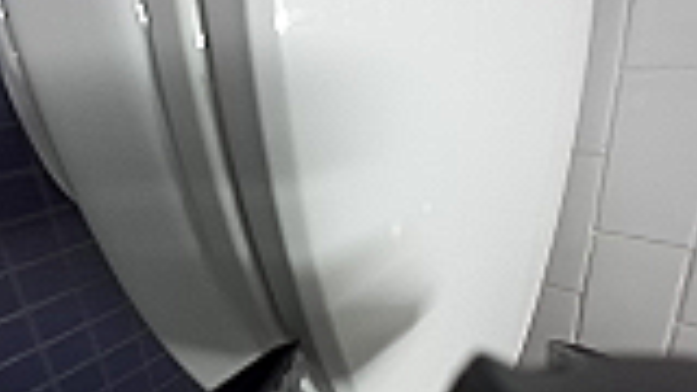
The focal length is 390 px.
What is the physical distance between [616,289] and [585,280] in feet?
0.100

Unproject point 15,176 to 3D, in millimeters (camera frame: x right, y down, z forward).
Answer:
(-371, -22, 432)

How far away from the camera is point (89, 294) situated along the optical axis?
496mm

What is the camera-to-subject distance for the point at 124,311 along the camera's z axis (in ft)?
1.742

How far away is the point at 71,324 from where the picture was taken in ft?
1.585

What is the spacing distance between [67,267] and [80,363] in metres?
0.128

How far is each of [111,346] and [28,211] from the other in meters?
0.207

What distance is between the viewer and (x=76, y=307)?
0.485 metres

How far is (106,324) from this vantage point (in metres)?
0.514

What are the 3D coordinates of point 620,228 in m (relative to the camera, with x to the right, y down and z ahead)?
(0.302, 0.036, 0.430)

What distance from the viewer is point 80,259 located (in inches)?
19.07

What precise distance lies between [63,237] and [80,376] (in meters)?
0.185

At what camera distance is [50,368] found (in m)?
0.468

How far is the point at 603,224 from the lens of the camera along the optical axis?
43.4cm

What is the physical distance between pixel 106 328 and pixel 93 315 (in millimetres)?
27

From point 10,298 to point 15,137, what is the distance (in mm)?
181

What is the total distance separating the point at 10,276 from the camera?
43.3cm

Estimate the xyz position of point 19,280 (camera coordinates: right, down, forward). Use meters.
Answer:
(-0.375, 0.097, 0.439)
